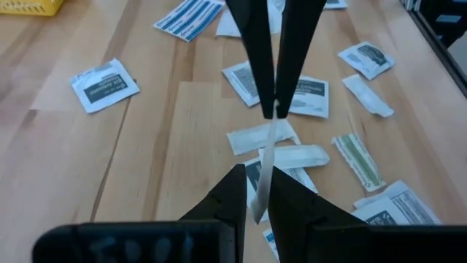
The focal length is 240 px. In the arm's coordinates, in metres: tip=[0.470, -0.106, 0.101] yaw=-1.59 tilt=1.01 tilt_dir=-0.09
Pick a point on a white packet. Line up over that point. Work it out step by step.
White packet: at (104, 84)
Going straight down, the gripper lands at: (239, 226)
Gap right in the image ≈ -0.133 m
Gap up in the image ≈ 0.128 m
Image right, in the arm's axes = (cos(yaw), sin(yaw)) = (cos(-1.59), sin(-1.59)) = (-0.019, -1.000)
Image up, in the arm's axes = (-sin(yaw), cos(yaw)) = (1.000, -0.019)
Move = gap right * image right + gap up * image up = -0.133 * (-0.019, -1.000) + 0.128 * (1.000, -0.019) = (0.131, 0.131) m
New position = tip + move = (0.470, -0.106) + (0.131, 0.131) = (0.601, 0.025) m
Length of the move = sqrt(0.131^2 + 0.131^2) = 0.185 m
Lined up before the move (within 0.02 m)? 0.185 >= 0.02, so no
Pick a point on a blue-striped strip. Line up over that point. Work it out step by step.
Blue-striped strip: at (201, 26)
Going straight down, the gripper lands at: (239, 226)
Gap right in the image ≈ -0.046 m
Gap up in the image ≈ 0.233 m
Image right, in the arm's axes = (cos(yaw), sin(yaw)) = (cos(-1.59), sin(-1.59)) = (-0.019, -1.000)
Image up, in the arm's axes = (-sin(yaw), cos(yaw)) = (1.000, -0.019)
Move = gap right * image right + gap up * image up = -0.046 * (-0.019, -1.000) + 0.233 * (1.000, -0.019) = (0.234, 0.042) m
New position = tip + move = (0.470, -0.106) + (0.234, 0.042) = (0.704, -0.064) m
Length of the move = sqrt(0.234^2 + 0.042^2) = 0.238 m
Lined up before the move (within 0.02 m)? 0.238 >= 0.02, so no
